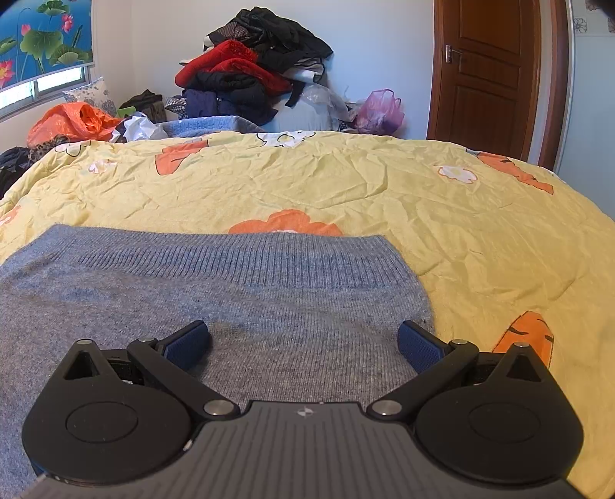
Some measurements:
- Compute the depth of the surface at (139,183) in camera coordinates.
- 35.2 cm
- From this vantage point, how far off is the surface at (329,125)?
- 155.0 cm
- I want to know how far the surface at (75,354) is from the camera.
- 6.5 cm
- depth from camera for the surface at (348,211)
- 26.4 cm
